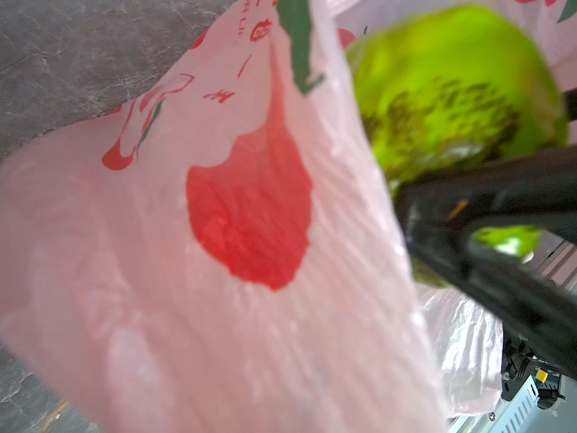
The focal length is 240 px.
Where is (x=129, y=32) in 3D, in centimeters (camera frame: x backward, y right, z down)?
(-25.0, -15.4, -16.8)

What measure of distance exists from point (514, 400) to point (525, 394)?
2.7 centimetres

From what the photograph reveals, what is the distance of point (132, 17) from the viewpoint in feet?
0.83

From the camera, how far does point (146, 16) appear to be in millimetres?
257

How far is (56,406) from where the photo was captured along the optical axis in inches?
7.55

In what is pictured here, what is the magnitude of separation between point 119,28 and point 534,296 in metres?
0.35

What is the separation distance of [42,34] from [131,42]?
6.5 cm

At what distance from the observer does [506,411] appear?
302mm

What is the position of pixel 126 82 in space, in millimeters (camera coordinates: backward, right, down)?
(-242, -151, -118)

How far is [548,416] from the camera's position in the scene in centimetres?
32.1

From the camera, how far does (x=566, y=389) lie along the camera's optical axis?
0.34 meters

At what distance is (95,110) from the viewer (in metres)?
0.23

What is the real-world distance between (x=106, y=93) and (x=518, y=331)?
312 millimetres

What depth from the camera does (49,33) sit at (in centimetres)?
23.1

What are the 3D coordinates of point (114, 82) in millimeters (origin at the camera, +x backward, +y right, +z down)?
(-239, -159, -116)

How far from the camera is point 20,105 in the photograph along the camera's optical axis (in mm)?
216

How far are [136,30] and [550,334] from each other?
0.35 metres
